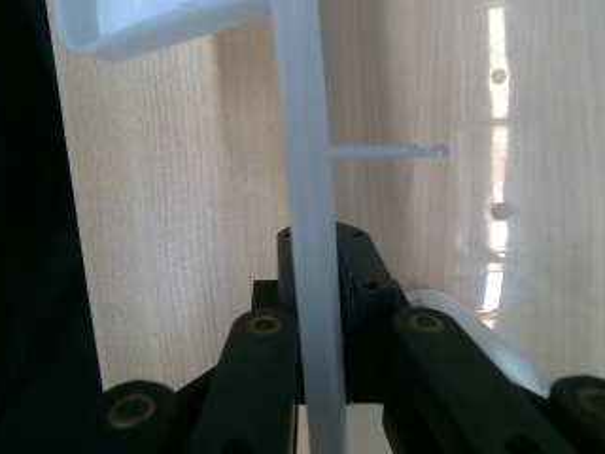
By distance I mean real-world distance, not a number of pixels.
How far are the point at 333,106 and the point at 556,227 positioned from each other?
0.308 ft

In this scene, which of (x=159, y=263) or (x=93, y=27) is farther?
(x=159, y=263)

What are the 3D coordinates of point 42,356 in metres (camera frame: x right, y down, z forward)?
(-0.145, 0.073, 0.221)

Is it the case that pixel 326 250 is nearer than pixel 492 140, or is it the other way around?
pixel 326 250

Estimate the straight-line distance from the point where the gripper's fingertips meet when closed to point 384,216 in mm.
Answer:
50

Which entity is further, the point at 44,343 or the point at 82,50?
the point at 44,343

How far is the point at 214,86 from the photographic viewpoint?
0.148 metres

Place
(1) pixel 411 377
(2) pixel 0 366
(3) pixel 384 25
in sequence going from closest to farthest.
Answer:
(1) pixel 411 377 → (3) pixel 384 25 → (2) pixel 0 366

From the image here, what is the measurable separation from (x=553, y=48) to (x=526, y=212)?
0.191ft

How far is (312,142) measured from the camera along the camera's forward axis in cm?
6.0

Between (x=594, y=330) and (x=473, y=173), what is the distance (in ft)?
0.255

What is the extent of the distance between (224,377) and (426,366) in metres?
0.030

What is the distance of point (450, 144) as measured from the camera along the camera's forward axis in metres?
0.151

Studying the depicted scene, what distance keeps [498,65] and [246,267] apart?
11.6 centimetres

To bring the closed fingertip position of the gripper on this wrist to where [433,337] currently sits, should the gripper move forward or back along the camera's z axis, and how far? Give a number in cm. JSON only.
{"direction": "back", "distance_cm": 4.4}

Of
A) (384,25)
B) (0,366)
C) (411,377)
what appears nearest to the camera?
(411,377)

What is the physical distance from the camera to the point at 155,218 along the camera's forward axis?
6.01 inches

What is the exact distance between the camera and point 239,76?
147 mm

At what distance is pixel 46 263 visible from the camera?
0.670 ft

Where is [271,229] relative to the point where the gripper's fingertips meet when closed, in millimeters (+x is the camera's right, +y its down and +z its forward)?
(-16, -7, 41)

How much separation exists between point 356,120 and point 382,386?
0.098 metres

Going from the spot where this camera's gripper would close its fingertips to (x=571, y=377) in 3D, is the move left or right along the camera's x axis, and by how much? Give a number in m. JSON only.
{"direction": "right", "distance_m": 0.036}

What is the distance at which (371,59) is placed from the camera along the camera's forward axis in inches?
5.75

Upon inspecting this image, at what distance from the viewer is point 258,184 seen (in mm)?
152

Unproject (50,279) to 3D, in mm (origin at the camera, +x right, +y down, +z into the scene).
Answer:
(-132, 27, 207)

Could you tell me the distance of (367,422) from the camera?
16.2 cm

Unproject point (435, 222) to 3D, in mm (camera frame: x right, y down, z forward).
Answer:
(49, -2, 154)
